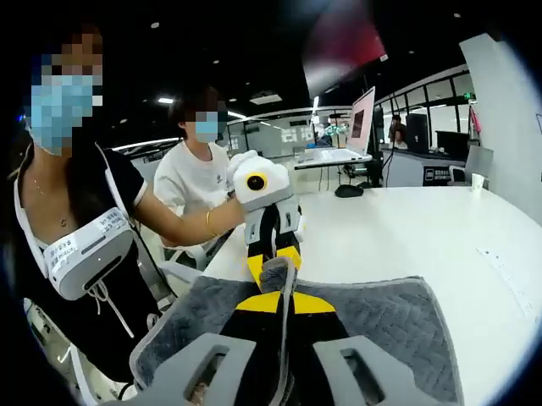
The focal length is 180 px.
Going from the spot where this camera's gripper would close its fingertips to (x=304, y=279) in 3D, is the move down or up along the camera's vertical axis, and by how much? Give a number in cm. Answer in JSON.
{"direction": "down", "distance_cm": 5.1}

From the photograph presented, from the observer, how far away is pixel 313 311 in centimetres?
8.4

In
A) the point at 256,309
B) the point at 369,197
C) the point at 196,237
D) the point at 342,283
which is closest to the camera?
the point at 256,309

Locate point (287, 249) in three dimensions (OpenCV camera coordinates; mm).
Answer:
(8, 42, 197)

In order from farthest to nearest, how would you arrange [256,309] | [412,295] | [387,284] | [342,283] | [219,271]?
[219,271]
[342,283]
[387,284]
[412,295]
[256,309]

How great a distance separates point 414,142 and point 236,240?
2825mm

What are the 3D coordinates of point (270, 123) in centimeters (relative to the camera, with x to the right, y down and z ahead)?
(-31.5, -275.3, 513.0)

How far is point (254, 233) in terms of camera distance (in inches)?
9.38

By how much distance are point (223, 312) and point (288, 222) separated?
5.79 inches

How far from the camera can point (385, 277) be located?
0.227 meters

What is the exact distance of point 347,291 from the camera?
0.693ft

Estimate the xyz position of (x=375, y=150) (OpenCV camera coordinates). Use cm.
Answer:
(39.1, -24.9, 63.1)

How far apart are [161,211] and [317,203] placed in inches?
17.57

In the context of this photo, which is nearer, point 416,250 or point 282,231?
point 282,231

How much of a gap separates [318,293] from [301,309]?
150 mm

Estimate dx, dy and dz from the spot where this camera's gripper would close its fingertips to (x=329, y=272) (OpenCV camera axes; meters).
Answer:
(0.067, 0.043, 0.138)

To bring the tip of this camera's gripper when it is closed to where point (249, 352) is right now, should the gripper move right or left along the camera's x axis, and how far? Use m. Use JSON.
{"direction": "left", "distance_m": 0.023}

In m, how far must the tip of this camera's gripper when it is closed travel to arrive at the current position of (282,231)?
0.096

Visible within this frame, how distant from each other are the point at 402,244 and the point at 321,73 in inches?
30.09

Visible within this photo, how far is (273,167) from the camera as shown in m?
0.229

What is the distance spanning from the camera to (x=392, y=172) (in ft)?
7.717

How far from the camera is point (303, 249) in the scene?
341mm

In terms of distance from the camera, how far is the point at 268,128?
5188mm

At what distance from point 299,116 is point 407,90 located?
11.483ft

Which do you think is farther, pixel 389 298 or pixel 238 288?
pixel 238 288

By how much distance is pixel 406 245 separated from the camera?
0.929 ft

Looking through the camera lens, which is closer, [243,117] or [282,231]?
[282,231]
